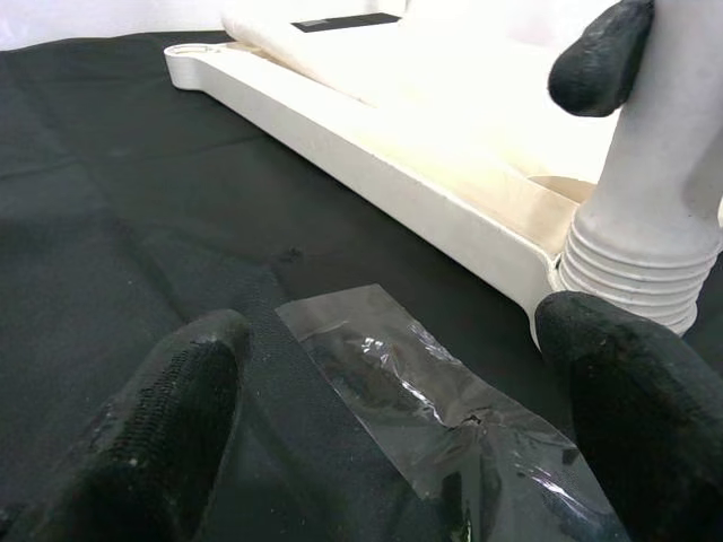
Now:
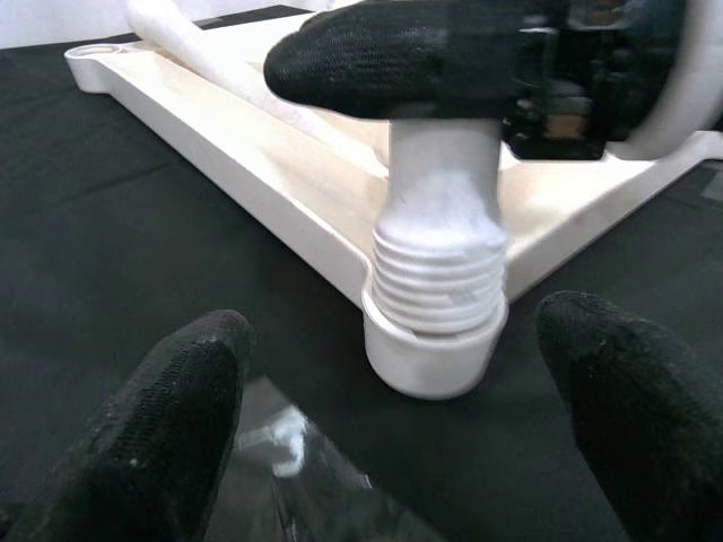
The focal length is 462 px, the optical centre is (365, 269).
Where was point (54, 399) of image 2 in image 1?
[214, 288]
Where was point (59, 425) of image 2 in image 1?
[219, 305]
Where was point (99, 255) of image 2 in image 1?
[240, 195]
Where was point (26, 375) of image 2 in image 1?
[191, 269]
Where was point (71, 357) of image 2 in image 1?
[224, 262]
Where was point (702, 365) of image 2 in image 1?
on the gripper
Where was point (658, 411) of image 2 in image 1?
on the gripper
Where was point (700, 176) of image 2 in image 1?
out of view
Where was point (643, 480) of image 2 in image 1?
on the gripper
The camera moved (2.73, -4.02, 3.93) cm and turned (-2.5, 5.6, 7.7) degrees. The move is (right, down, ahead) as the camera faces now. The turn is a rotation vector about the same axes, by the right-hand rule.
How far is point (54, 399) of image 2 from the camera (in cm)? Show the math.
In image 1: (214, 288)
Lens distortion: small
Without the rotation = (214, 288) rotated by (2.5, -5.6, -7.7) degrees = (165, 292)
Parallax in x = 165 - 54 = 111 px
Pixels from centre = 165 - 365 = -200 px
Depth = (focal length * move right - pixels from centre * move ahead) / parallax = (462 * 2.73 - (-200) * 3.93) / 111 = (1261.26 - (-786)) / 111 = 2047.26 / 111 = 18.4 cm
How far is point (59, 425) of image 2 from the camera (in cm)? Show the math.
In image 1: (219, 305)
Lens distortion: small
Without the rotation = (219, 305) rotated by (2.5, -5.6, -7.7) degrees = (173, 309)
Parallax in y = 309 - 425 = -116 px
Pixels from centre = 309 - 269 = 40 px
Depth = (focal length * move down - pixels from centre * move ahead) / parallax = (462 * (-4.02) - 40 * 3.93) / (-116) = (-1857.24 - 157.2) / (-116) = -2014.44 / (-116) = 17.4 cm
